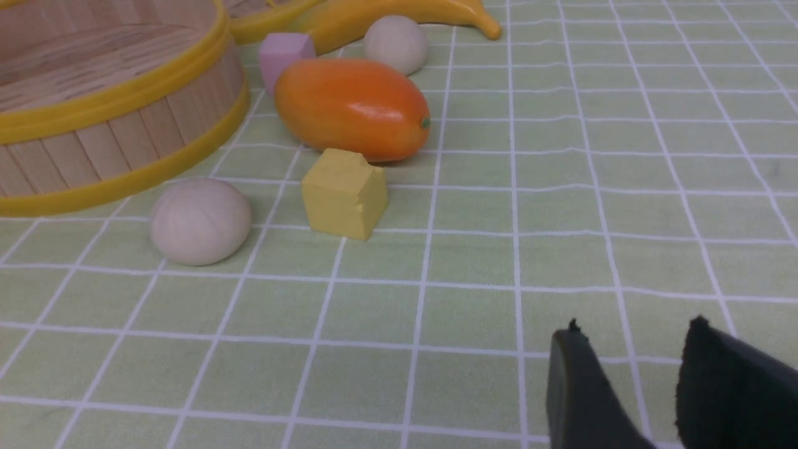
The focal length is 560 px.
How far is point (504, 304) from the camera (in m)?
0.280
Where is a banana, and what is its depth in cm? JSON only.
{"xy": [336, 22], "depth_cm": 48.6}
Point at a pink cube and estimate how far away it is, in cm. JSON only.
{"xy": [287, 47], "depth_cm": 42.2}
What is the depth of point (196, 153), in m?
0.381
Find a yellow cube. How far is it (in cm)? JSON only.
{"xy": [345, 186], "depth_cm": 30.0}
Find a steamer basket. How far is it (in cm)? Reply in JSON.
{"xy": [126, 89], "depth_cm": 33.0}
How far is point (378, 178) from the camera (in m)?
0.316
